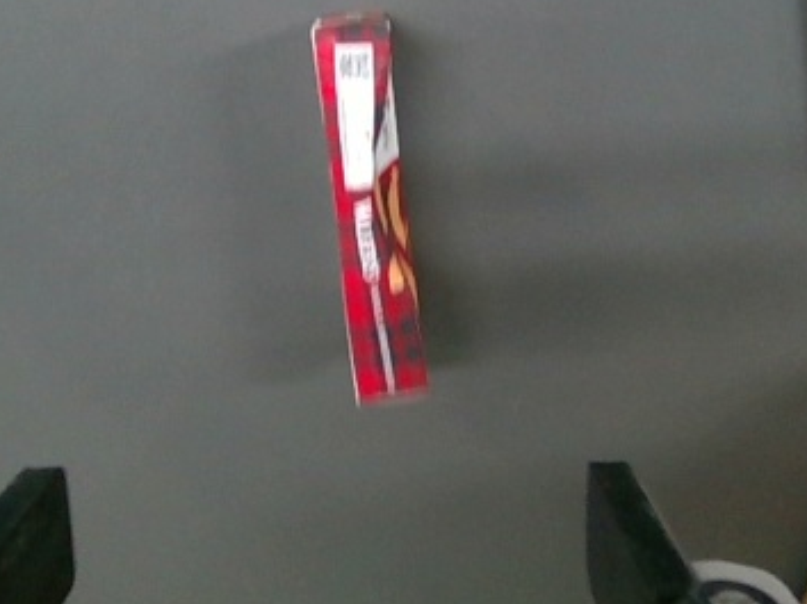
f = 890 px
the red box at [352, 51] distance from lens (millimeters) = 449
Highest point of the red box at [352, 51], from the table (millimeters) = 112
